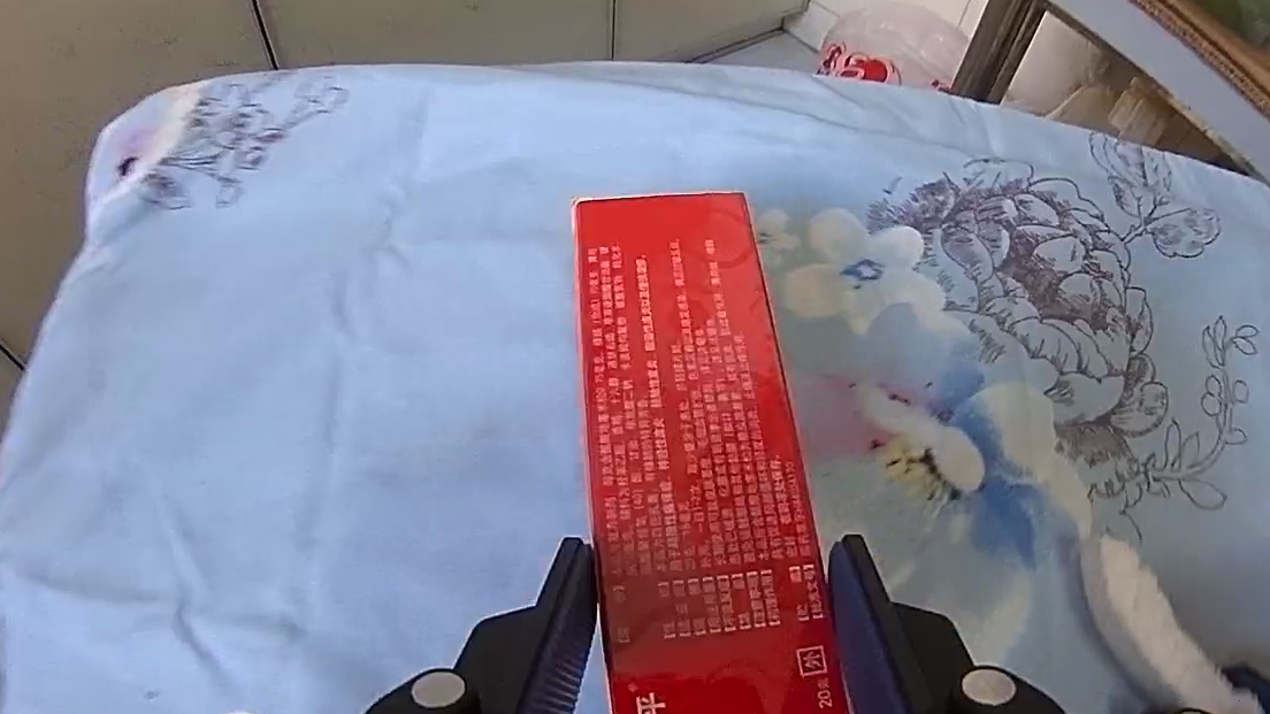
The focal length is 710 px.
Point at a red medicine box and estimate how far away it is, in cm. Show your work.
Location: (709, 520)
Opposite edges: (592, 530), (810, 499)
Apparent span = √((810 - 592)² + (530 - 499)²) = 220 px
Real span ≈ 4.1 cm
Depth = focal length × real span / apparent span = 710 × 4.1 / 220 = 13.2 cm
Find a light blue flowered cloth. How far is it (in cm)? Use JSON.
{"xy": [283, 405], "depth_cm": 16.9}
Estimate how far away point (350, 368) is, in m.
0.177
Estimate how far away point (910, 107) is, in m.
0.243
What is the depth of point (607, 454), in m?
0.132
